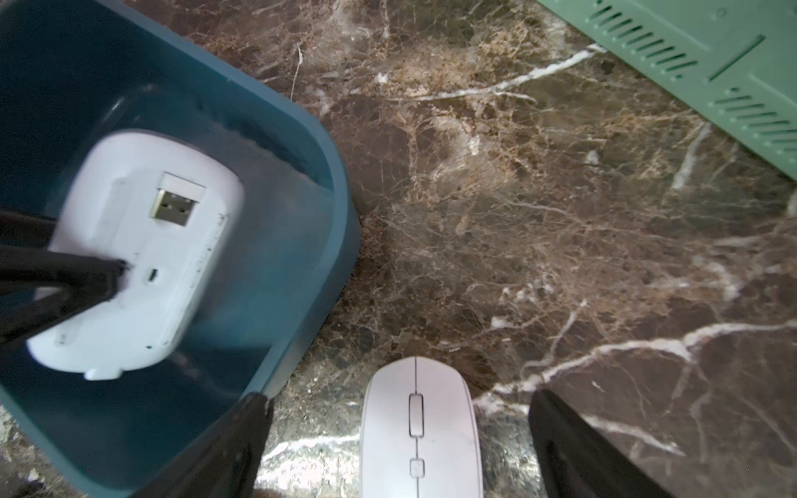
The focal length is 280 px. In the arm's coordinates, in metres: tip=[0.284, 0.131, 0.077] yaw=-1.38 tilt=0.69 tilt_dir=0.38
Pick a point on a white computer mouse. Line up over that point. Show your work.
White computer mouse: at (419, 436)
Going straight down, the gripper lands at: (411, 378)
Gap right in the image ≈ 0.004 m
Gap up in the image ≈ -0.022 m
Image right, in the arm's axes = (cos(yaw), sin(yaw)) = (cos(-1.38), sin(-1.38)) = (0.190, -0.982)
Image up, in the arm's axes = (-sin(yaw), cos(yaw)) = (0.982, 0.190)
Move = gap right × image right + gap up × image up = 0.004 × (0.190, -0.982) + (-0.022) × (0.982, 0.190) = (-0.021, -0.008) m
Goal = tip + move = (0.284, 0.131) + (-0.021, -0.008) = (0.263, 0.123) m
Distance to move = √((-0.021)² + (-0.008)²) = 0.022 m
Lined up before moving (within 0.02 m)? 0.022 ≥ 0.02, so no
